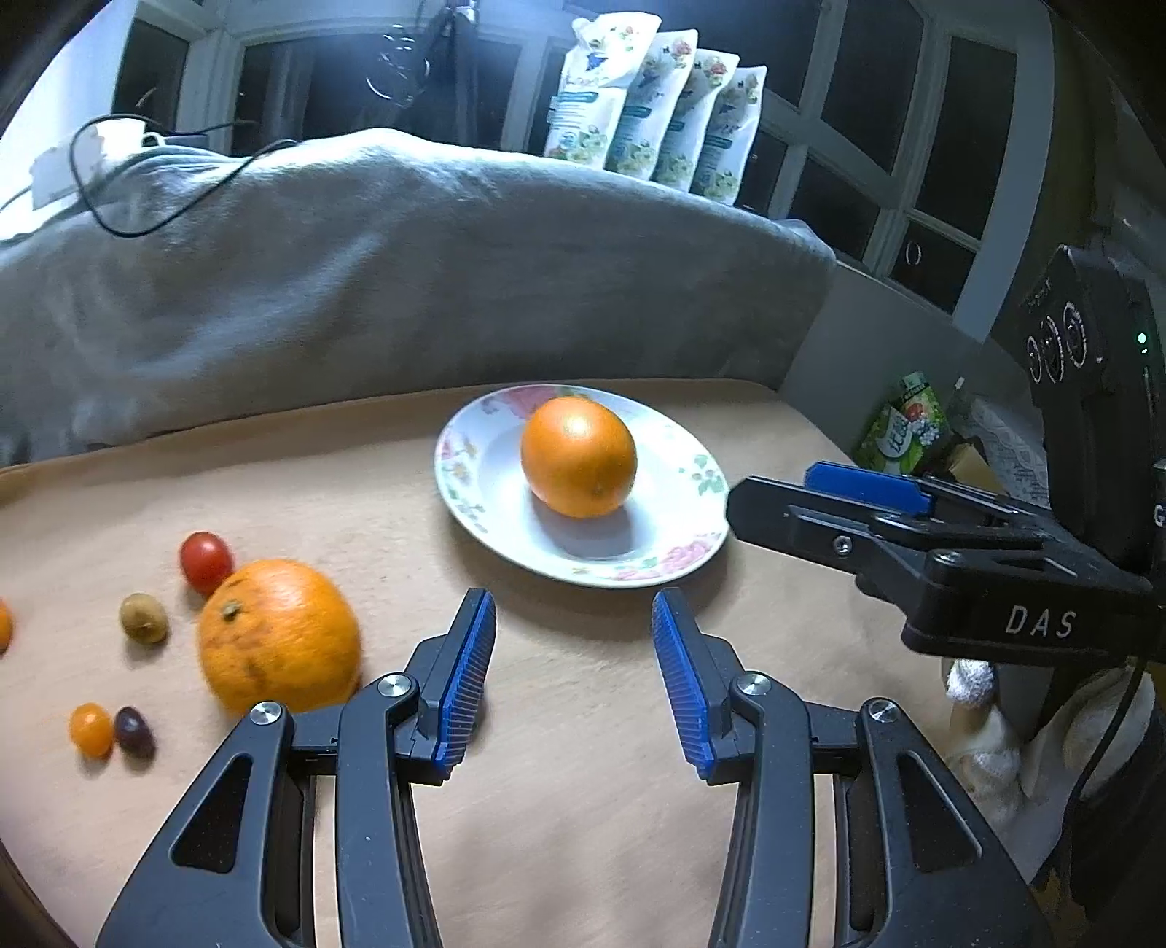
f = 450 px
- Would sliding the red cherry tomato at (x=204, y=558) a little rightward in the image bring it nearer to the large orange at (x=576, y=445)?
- Yes
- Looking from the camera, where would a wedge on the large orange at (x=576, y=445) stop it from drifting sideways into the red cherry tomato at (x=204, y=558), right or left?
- Left
